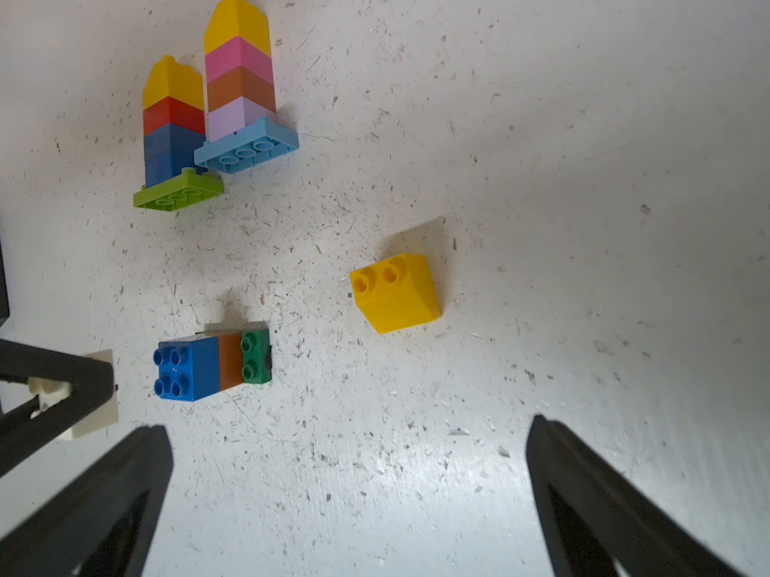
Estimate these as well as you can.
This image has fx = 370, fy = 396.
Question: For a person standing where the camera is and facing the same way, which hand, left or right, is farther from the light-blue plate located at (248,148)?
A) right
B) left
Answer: A

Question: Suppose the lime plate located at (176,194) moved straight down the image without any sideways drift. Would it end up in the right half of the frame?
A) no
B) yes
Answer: A

